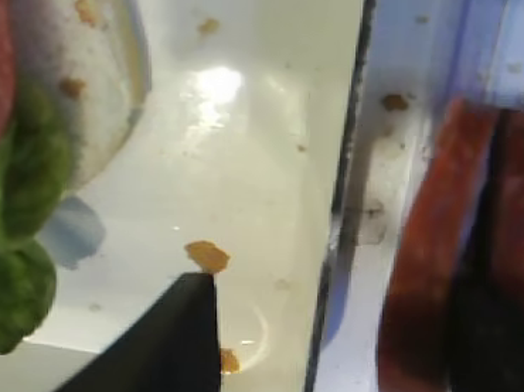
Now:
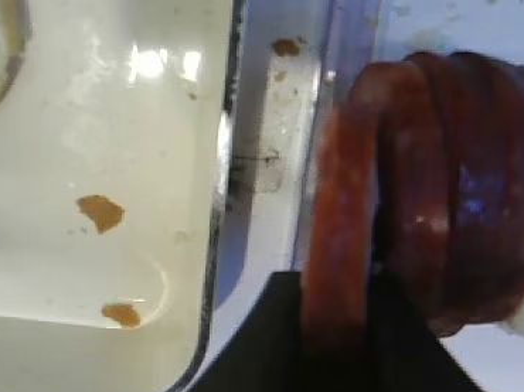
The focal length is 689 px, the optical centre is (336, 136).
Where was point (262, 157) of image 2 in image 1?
[366, 210]
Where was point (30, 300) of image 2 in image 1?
hidden
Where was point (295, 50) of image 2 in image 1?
[403, 105]
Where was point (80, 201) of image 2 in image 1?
[188, 246]
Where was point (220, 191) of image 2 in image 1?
[328, 246]
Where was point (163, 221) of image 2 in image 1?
[266, 269]
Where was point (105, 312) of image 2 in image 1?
hidden
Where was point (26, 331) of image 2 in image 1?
hidden
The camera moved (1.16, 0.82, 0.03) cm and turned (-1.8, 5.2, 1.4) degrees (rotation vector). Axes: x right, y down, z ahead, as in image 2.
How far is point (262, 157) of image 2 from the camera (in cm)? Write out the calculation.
In image 1: (366, 210)
Lens distortion: small
Corrected for the turn = (366, 210) rotated by (1.8, -5.2, -1.4) degrees = (305, 188)
Shift in x = 305 − 262 = 43 px
Pixels from centre = 305 − 336 = -31 px
Depth = (focal length × move right − pixels from centre × move ahead) / shift = (689 × 1.16 − (-31) × 0.03) / 43 = (799.24 − (-0.93)) / 43 = 800.17 / 43 = 18.6 cm
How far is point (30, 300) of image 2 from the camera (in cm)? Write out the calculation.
In image 1: hidden, so can't triangulate
Depth by eye ≈ 19.9 cm
